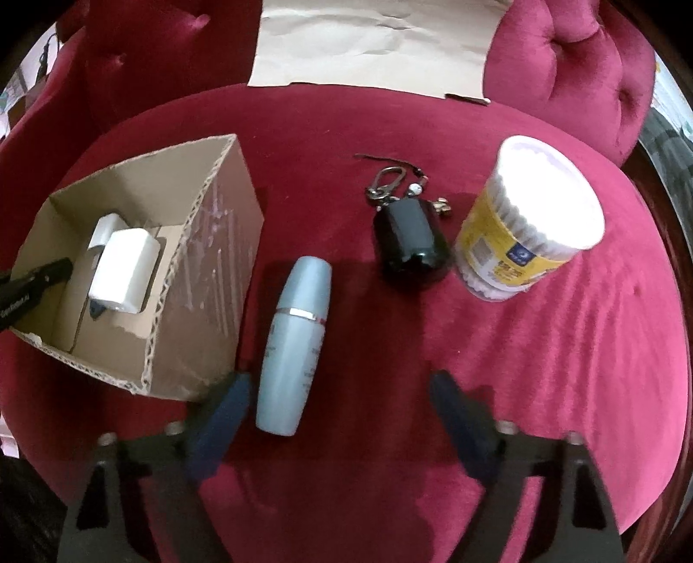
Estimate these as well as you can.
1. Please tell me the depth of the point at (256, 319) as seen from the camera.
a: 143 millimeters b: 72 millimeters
a: 143 millimeters
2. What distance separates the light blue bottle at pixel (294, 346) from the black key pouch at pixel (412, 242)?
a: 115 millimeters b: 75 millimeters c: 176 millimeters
b: 75 millimeters
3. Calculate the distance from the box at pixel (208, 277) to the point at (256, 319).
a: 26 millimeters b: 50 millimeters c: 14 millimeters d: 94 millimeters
b: 50 millimeters
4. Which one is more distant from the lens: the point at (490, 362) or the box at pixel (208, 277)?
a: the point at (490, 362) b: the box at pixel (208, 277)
a: the point at (490, 362)
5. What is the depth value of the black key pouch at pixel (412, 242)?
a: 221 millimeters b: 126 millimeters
b: 126 millimeters
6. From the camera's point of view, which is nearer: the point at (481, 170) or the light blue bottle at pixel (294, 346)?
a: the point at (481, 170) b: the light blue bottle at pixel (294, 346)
b: the light blue bottle at pixel (294, 346)
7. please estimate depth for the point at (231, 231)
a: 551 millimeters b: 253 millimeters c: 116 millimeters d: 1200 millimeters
c: 116 millimeters
